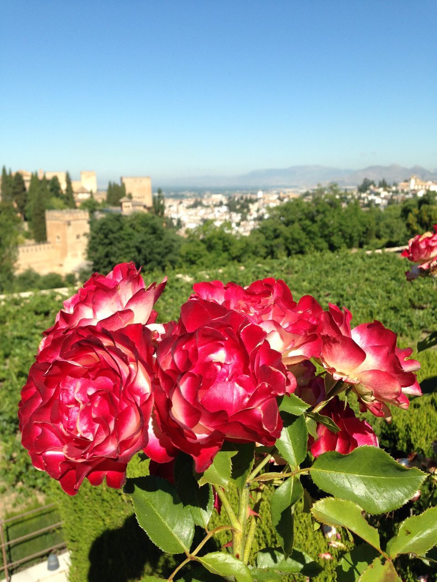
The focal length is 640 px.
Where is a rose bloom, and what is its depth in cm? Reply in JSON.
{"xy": [215, 384], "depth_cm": 37.5}
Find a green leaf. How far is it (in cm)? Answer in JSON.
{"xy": [367, 479], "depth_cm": 42.0}
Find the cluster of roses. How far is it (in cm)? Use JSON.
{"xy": [196, 374], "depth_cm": 36.9}
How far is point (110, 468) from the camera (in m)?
0.38
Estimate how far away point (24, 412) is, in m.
0.41
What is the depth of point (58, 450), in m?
0.39
